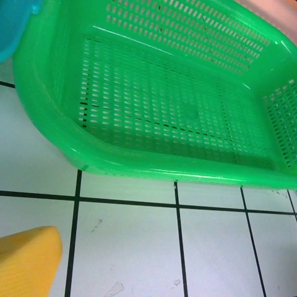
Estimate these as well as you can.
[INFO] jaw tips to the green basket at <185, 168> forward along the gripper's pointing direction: 62 millimeters
